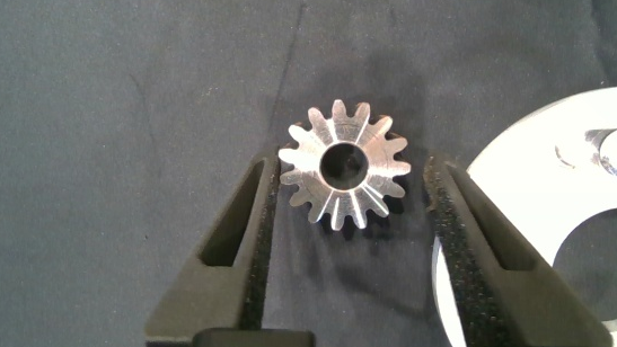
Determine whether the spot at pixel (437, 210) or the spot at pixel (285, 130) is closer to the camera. spot at pixel (437, 210)
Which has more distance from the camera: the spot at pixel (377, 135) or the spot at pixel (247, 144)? spot at pixel (247, 144)
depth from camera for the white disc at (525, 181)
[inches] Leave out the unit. 5.1
